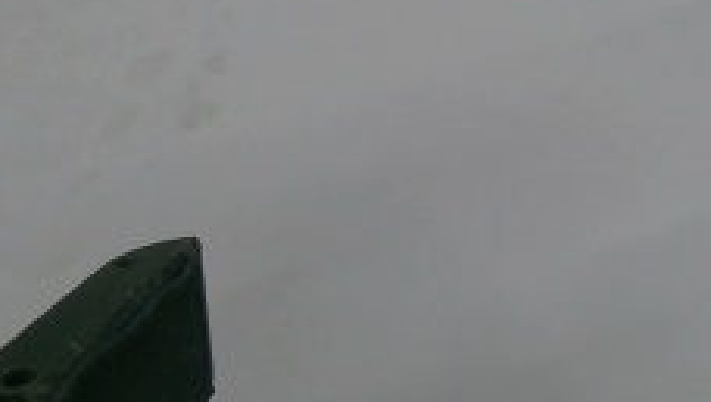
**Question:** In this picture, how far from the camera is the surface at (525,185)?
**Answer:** 16.8 cm.

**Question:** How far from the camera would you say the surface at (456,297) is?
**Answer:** 15.1 cm.

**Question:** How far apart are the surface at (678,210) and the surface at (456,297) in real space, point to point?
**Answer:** 5.9 cm.

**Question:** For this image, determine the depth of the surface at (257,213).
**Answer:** 17.5 cm.

